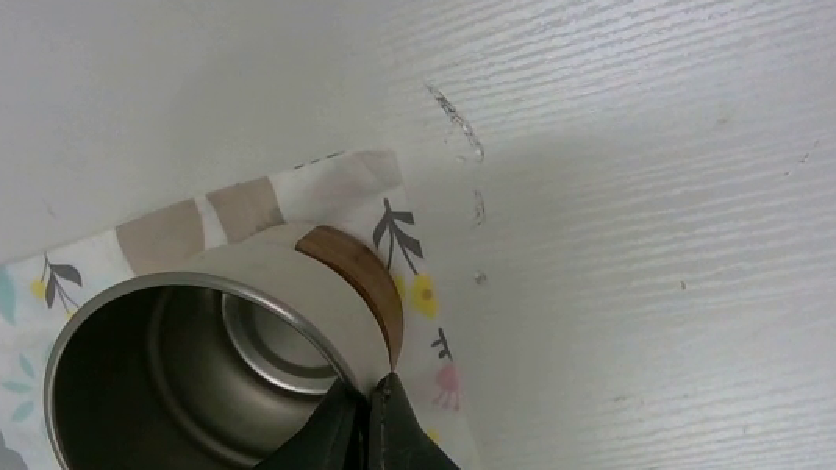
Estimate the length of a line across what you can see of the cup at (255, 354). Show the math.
Actual span ≈ 10.4 cm
Edges: (49, 431), (399, 302)
Apparent span = √((399 - 49)² + (431 - 302)²) = 373 px
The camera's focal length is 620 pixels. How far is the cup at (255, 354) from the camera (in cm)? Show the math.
Depth = focal length · actual span / apparent span = 620 · 10.4 / 373 = 17.3 cm
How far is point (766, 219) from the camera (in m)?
0.178
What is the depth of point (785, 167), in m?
0.174
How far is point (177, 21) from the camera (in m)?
0.199
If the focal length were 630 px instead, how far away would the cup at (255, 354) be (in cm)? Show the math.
Depth = focal length · actual span / apparent span = 630 · 10.4 / 373 = 17.6 cm
